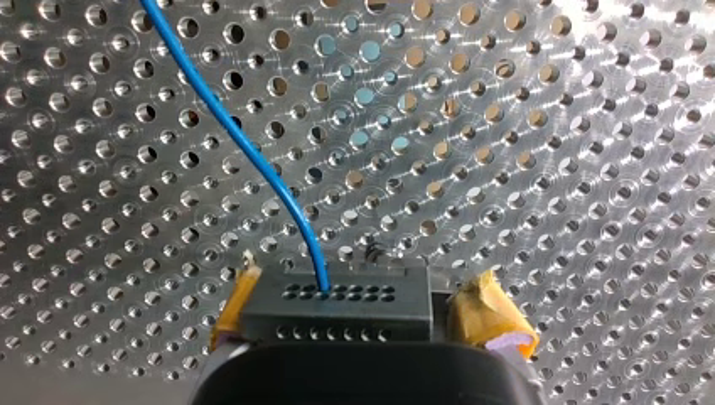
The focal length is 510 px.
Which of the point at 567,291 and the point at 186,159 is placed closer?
the point at 186,159

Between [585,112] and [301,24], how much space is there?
135 millimetres

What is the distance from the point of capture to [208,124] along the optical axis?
239 millimetres

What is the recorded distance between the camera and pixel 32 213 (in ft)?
0.853

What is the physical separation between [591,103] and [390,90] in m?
0.091

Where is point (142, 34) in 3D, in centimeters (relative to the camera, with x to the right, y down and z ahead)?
(-9.6, -8.0, 22.5)

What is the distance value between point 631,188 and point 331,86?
152 mm

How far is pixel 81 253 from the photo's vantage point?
268 millimetres

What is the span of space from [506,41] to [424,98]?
0.140ft

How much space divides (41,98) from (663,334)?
337 millimetres

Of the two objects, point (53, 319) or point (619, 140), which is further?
point (53, 319)

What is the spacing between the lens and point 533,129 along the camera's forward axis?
23.7 cm

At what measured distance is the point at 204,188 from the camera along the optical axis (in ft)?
0.823

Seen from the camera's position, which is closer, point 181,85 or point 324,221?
point 181,85

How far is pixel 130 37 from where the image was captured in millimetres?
225

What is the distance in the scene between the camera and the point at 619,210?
251 mm

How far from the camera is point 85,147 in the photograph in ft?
0.803

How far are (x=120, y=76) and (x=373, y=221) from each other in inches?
5.33

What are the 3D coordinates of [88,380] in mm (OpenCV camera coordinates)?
(-158, 95, 297)

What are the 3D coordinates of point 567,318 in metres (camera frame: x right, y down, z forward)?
(0.112, 0.055, 0.276)

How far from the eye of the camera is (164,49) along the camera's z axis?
0.227 m
